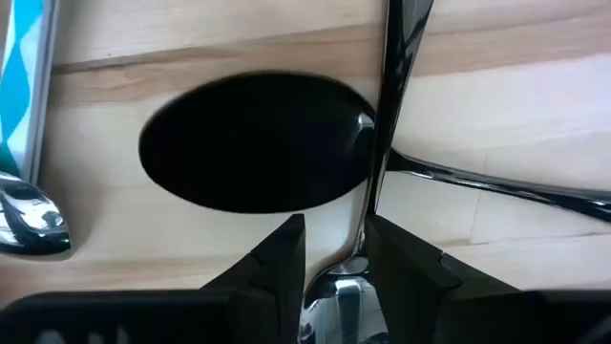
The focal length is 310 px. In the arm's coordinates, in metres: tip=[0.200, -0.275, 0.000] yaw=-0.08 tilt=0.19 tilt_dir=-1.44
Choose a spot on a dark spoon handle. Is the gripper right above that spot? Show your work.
Dark spoon handle: pixel (588, 202)
Going straight down, the gripper lands at: (335, 223)
Error right in the picture ~ 0.091 m
Error up in the picture ~ 0.007 m
Picture right, in the arm's axes = (cos(yaw), sin(yaw)) = (cos(-0.08), sin(-0.08)) = (0.997, -0.080)
Picture up, in the arm's axes = (-sin(yaw), cos(yaw)) = (0.080, 0.997)
Move = error right * picture right + error up * picture up = 0.091 * (0.997, -0.080) + 0.007 * (0.080, 0.997) = (0.091, 0.000) m
New position = tip + move = (0.200, -0.275) + (0.091, 0.000) = (0.291, -0.275) m
Length of the move = sqrt(0.091**2 + 0.000**2) = 0.091 m
Lined up (within 0.02 m)? 0.091 >= 0.02, so no
